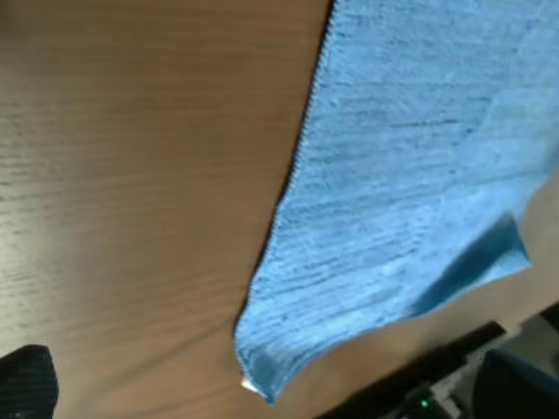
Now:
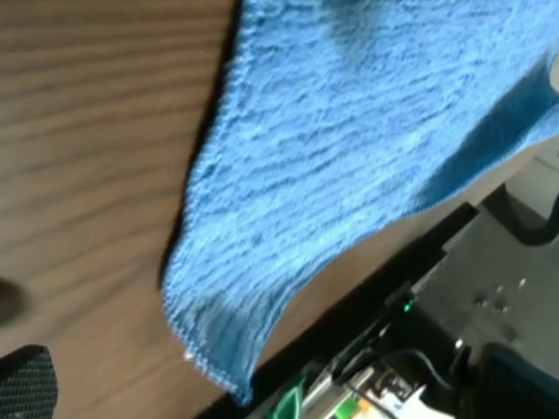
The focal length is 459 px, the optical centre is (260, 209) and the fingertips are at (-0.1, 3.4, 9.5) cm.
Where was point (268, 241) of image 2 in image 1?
[292, 319]
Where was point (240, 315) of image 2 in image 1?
[274, 361]
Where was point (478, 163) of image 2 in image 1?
[457, 287]
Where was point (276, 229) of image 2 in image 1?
[296, 313]
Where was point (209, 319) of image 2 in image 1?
[255, 357]
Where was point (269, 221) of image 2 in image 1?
[292, 307]
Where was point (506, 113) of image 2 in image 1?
[478, 253]
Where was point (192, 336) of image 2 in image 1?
[245, 362]
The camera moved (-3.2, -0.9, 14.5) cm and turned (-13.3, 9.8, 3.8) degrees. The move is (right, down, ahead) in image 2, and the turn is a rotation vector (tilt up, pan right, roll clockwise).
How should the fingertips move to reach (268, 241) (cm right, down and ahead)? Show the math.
Same point in image 1: (292, 319)
Lens distortion: small
Without the rotation = (292, 319) rotated by (13.3, -9.8, -3.8) degrees = (217, 211)
Disparity in x = 217 − 268 = -51 px
Pixels from centre = 217 − 260 = -43 px
Depth = (focal length × move right − pixels from centre × move ahead) / disparity = (459 × (-3.2) − (-43) × 14.5) / (-51) = (-1468.8 − (-623.5)) / (-51) = -845.3 / (-51) = 16.6 cm
Right of the camera = (x − centre x) × depth / focal length = (268 − 260) × 16.6 / 459 = 0.3 cm
Down from the camera = (y − centre y) × depth / focal length = (241 − 209) × 16.6 / 459 = 1.2 cm
From the fingertips = (right, down, depth) − fingertips = (0.3, 1.2, 16.6) − (-0.1, 3.4, 9.5) = (0.4, -2.2, 7.1) cm
Would closing now pinch that exact spot? no
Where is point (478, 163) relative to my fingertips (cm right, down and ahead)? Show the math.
Same point in image 1: (457, 287)
Lens distortion: small
Without the rotation = (457, 287) rotated by (13.3, -9.8, -3.8) degrees = (369, 168)
Disparity in x = 369 − 478 = -109 px
Pixels from centre = 369 − 260 = 109 px
Depth = (focal length × move right − pixels from centre × move ahead) / disparity = (459 × (-3.2) − 109 × 14.5) / (-109) = (-1468.8 − 1580.5) / (-109) = -3049.3 / (-109) = 28.0 cm
Right of the camera = (x − centre x) × depth / focal length = (478 − 260) × 28.0 / 459 = 13.3 cm
Down from the camera = (y − centre y) × depth / focal length = (163 − 209) × 28.0 / 459 = -2.8 cm
From the fingertips = (right, down, depth) − fingertips = (13.3, -2.8, 28.0) − (-0.1, 3.4, 9.5) = (13.4, -6.2, 18.5) cm
Would closing now pinch that exact spot? no
